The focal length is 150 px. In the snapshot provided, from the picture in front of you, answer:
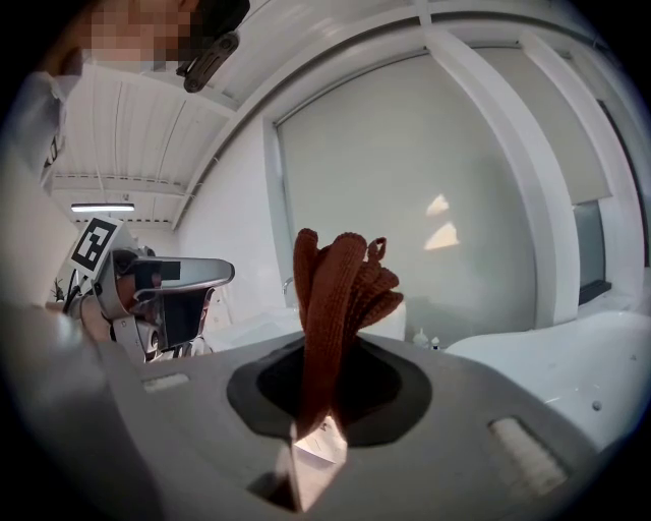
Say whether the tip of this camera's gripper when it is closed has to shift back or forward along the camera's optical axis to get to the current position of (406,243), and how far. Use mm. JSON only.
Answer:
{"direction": "forward", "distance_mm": 703}

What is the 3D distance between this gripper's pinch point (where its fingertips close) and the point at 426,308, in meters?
0.895

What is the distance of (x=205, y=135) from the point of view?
54.11 inches

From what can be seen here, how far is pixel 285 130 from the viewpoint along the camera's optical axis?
1269mm

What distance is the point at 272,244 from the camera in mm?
1117

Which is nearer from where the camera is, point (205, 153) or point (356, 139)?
point (356, 139)

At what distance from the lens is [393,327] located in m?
0.594

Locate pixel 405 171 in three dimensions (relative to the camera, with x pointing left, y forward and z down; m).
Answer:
(-0.460, 0.787, -0.499)

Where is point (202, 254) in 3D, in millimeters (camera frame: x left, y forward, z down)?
(1906, 1982, -15)

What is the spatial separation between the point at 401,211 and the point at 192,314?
3.120ft

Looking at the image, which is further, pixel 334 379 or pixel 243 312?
pixel 243 312

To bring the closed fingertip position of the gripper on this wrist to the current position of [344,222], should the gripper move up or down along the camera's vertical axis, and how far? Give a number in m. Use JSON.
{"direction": "up", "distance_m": 0.274}

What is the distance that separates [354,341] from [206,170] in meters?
2.973

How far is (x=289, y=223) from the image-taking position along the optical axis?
1.238 meters

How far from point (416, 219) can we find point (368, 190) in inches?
13.32

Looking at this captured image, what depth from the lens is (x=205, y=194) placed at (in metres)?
1.922

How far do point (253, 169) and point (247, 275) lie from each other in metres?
0.979

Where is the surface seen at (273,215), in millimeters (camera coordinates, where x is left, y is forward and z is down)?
(424, 1143, -318)

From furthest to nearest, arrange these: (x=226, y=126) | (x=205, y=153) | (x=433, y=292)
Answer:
(x=205, y=153) → (x=226, y=126) → (x=433, y=292)

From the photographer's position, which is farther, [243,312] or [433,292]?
[243,312]

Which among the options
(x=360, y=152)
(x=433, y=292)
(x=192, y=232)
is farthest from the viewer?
(x=192, y=232)

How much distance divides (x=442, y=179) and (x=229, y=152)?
223.4 centimetres

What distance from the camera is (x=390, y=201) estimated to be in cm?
84.5

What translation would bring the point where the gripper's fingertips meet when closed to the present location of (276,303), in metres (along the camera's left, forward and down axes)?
(0.389, 1.020, 0.317)

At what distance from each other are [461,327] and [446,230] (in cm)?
54.9

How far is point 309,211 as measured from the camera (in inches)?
44.54

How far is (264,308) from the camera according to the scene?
3.952ft
